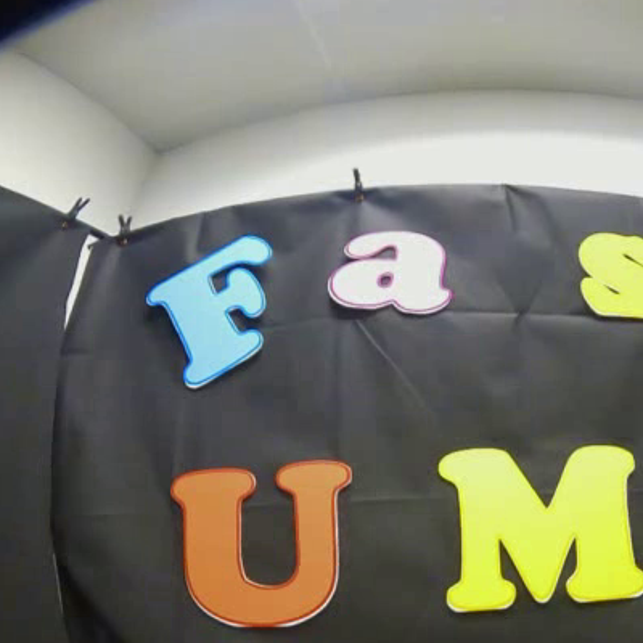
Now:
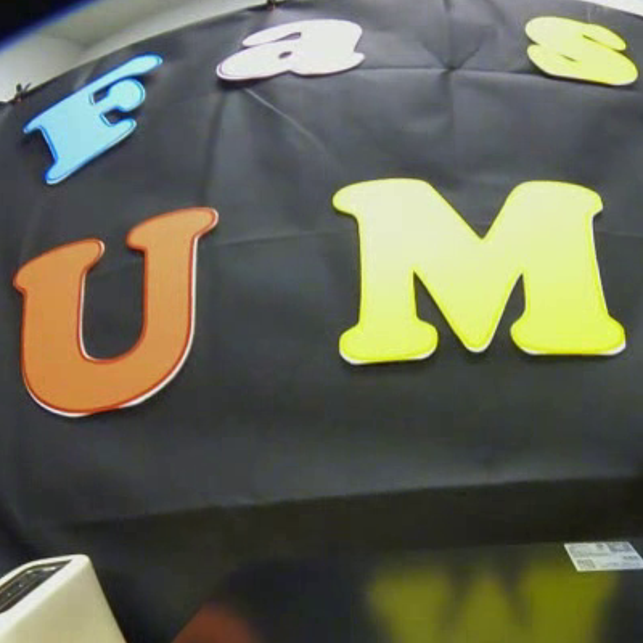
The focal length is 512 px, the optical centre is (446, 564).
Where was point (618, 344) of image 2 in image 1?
[641, 589]
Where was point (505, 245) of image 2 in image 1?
[563, 512]
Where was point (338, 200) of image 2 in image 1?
[442, 467]
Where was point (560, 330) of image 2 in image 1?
[601, 582]
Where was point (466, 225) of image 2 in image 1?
[536, 494]
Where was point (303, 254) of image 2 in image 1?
[417, 516]
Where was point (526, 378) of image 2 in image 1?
[576, 619]
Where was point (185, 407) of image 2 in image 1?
[329, 631]
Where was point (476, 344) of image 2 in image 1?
[542, 597]
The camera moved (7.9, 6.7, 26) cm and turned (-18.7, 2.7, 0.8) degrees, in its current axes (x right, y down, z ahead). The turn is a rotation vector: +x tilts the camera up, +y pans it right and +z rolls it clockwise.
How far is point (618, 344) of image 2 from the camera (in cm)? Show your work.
Match in image 1: (641, 589)
Lens distortion: too large to triangulate
Estimated depth ≈ 50.9 cm
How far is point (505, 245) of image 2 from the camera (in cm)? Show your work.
Match in image 1: (563, 512)
Lens distortion: too large to triangulate
Estimated depth ≈ 46.5 cm
